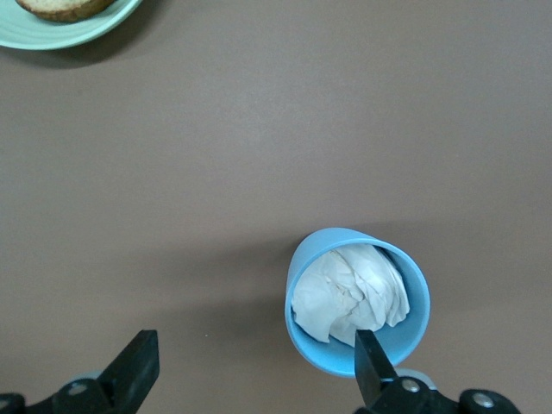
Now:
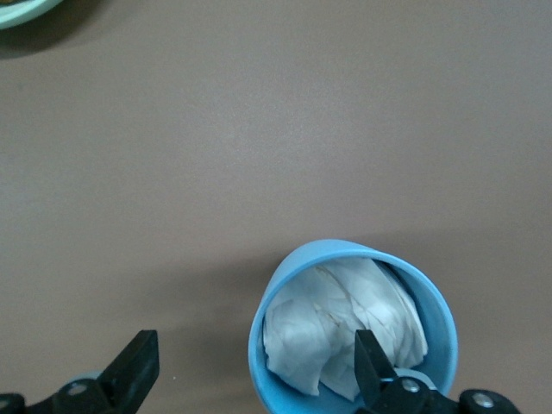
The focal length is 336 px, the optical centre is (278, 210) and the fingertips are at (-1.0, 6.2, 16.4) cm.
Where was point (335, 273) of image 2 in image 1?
[343, 254]
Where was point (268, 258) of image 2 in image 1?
[285, 241]
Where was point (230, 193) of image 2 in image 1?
[255, 187]
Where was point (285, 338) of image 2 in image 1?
[304, 301]
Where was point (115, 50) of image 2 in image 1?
[161, 62]
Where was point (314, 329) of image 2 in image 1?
[325, 296]
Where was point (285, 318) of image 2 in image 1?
[304, 287]
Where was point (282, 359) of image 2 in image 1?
[303, 316]
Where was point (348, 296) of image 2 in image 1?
[352, 271]
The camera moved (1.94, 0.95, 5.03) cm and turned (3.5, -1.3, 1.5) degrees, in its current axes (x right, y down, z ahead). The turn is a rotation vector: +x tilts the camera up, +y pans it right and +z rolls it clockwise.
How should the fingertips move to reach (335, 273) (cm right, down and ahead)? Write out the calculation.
In image 1: (343, 254)
Lens distortion: small
With the camera's turn undone = (343, 254) rotated by (-3.5, 1.3, -1.5) degrees = (353, 273)
Shift in x = 353 − 335 = 18 px
Pixels from centre = 353 − 278 = 75 px
Depth = (focal length × move right − pixels from centre × move ahead) ÷ shift = (336 × 1.94 − 75 × 5.03) ÷ 18 = (651.84 − 377.25) ÷ 18 = 274.59 ÷ 18 = 15.3 cm
Right of the camera = (x − centre x) × depth ÷ focal length = (335 − 278) × 15.3 ÷ 336 = 2.6 cm
Down from the camera = (y − centre y) × depth ÷ focal length = (273 − 210) × 15.3 ÷ 336 = 2.9 cm
From the fingertips = (right, down, depth) − fingertips = (2.6, 2.9, 15.3) − (-1.0, 6.2, 16.4) = (3.6, -3.3, -1.1) cm
Would closing now pinch that exact spot? no
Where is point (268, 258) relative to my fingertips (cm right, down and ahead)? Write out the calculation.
In image 1: (285, 241)
Lens distortion: small
With the camera's turn undone = (285, 241) rotated by (-3.5, 1.3, -1.5) degrees = (294, 262)
Shift in x = 294 − 268 = 26 px
Pixels from centre = 294 − 278 = 16 px
Depth = (focal length × move right − pixels from centre × move ahead) ÷ shift = (336 × 1.94 − 16 × 5.03) ÷ 26 = (651.84 − 80.48) ÷ 26 = 571.36 ÷ 26 = 22.0 cm
Right of the camera = (x − centre x) × depth ÷ focal length = (268 − 278) × 22.0 ÷ 336 = -0.7 cm
Down from the camera = (y − centre y) × depth ÷ focal length = (258 − 210) × 22.0 ÷ 336 = 3.1 cm
From the fingertips = (right, down, depth) − fingertips = (-0.7, 3.1, 22.0) − (-1.0, 6.2, 16.4) = (0.3, -3.1, 5.6) cm
Would closing now pinch that exact spot? no
